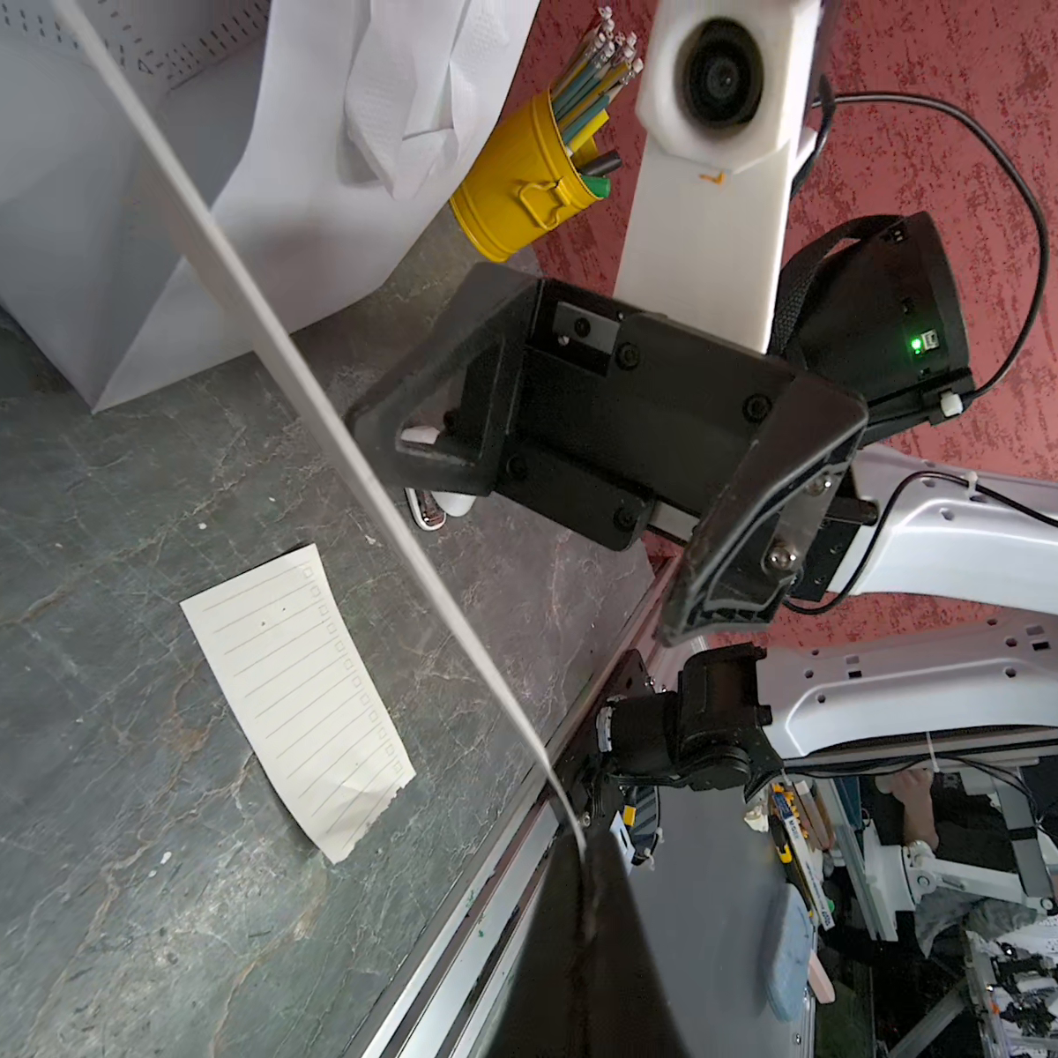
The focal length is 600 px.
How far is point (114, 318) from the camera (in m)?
0.203
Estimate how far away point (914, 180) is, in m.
0.583
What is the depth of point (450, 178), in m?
0.339
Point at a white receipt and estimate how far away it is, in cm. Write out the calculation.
Location: (271, 629)
Endpoints: (246, 572), (368, 827)
Apparent size = sqrt((368 - 246)^2 + (827 - 572)^2) = 283 px
True size: about 13.1 cm
Distance = focal length * true size / apparent size = 600 * 13.1 / 283 = 27.8 cm
